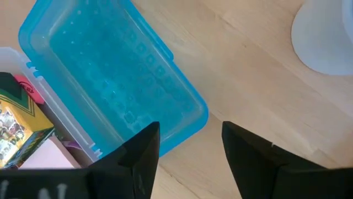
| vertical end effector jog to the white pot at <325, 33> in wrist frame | Up 2 in. |
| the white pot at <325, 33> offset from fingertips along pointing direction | 2 in. |
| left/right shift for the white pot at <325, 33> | Right 4 in. |
